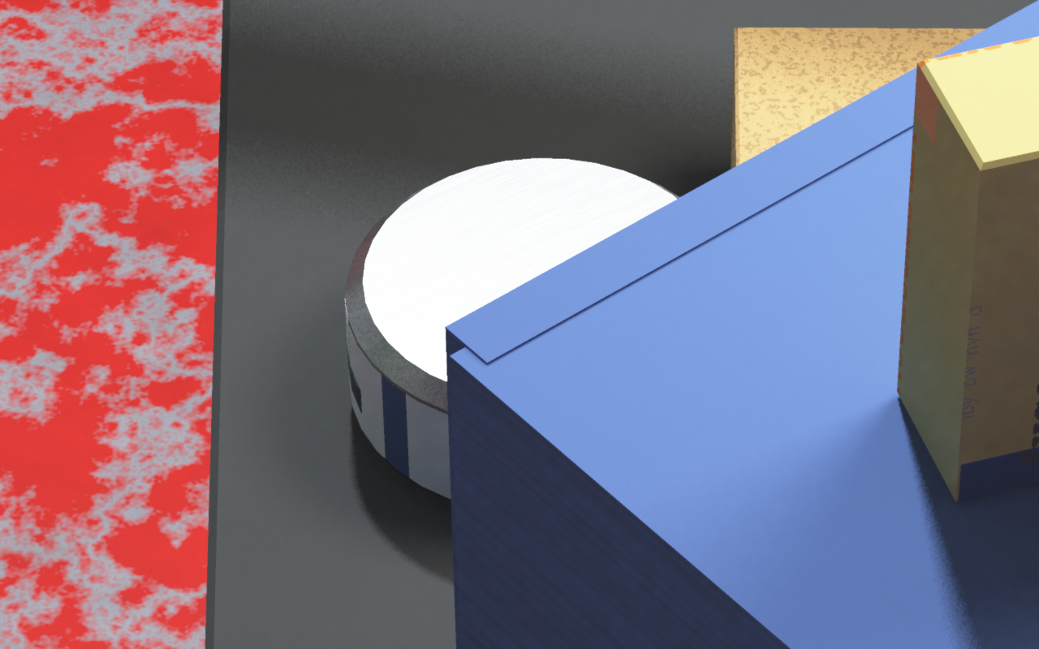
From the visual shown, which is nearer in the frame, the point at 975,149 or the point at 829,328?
the point at 975,149

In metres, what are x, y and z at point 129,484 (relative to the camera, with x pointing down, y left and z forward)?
(0.080, 0.195, 2.217)

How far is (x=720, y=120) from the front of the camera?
104.2 centimetres

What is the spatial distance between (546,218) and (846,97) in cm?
7.4

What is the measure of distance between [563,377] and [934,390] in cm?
6.5

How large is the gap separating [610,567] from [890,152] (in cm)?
10.0

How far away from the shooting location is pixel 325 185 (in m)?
1.03

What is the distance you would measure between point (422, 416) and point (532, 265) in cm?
4.5

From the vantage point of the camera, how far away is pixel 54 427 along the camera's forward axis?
88.49 inches

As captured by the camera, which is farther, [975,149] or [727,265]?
[727,265]

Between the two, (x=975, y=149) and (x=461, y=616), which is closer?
(x=975, y=149)

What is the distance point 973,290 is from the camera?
68.9 centimetres

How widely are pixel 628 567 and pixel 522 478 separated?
0.03m

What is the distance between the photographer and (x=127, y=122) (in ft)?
7.95

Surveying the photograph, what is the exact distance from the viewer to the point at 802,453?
2.396ft

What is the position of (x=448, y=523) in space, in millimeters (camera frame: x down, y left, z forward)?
(43, 15, 946)

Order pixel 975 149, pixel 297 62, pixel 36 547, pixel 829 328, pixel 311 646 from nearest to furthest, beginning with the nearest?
pixel 975 149
pixel 829 328
pixel 311 646
pixel 297 62
pixel 36 547

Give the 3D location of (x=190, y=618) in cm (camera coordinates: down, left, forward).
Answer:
(14.3, 16.0, 214.9)

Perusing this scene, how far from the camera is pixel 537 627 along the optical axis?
76.8cm

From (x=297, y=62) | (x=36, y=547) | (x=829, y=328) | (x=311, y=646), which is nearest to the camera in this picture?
(x=829, y=328)

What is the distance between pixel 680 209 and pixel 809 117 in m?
0.21

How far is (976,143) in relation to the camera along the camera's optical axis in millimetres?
675

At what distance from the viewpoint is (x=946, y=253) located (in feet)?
2.29
